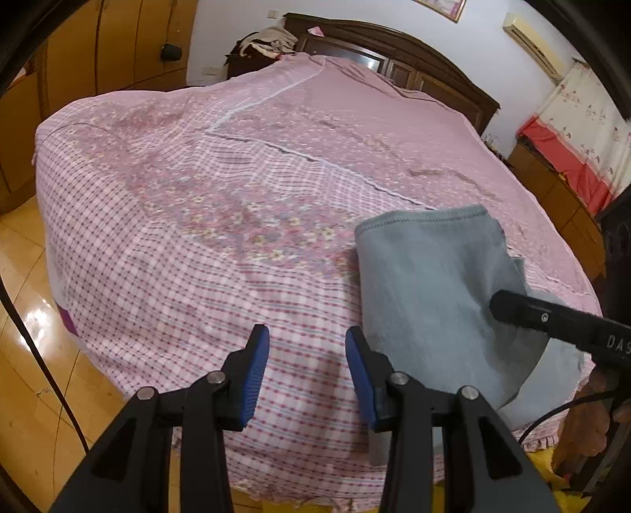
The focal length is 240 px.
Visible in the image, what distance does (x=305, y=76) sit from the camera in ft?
2.722

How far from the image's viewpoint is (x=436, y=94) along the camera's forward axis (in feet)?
4.799

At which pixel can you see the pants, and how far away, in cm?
(429, 293), 14.2 cm

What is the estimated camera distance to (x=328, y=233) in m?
0.200

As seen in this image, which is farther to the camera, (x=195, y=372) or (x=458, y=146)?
(x=458, y=146)

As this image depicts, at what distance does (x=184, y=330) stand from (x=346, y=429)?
126 mm

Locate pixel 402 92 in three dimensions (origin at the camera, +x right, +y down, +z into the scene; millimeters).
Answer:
(728, -1329, 1333)

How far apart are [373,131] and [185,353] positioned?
19.18 inches

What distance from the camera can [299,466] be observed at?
0.372 feet

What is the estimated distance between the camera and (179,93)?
1.114ft

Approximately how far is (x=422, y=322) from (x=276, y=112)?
1.286ft

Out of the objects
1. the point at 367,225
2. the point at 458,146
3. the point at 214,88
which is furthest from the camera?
the point at 458,146

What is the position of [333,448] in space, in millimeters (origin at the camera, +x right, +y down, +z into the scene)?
(17, 109, 116)

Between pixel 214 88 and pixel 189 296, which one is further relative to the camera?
pixel 214 88

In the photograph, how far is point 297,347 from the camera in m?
0.140

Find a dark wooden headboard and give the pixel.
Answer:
[414, 58]

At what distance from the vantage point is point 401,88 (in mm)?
1374

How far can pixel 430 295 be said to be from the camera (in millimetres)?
141

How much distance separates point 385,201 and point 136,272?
0.256 metres
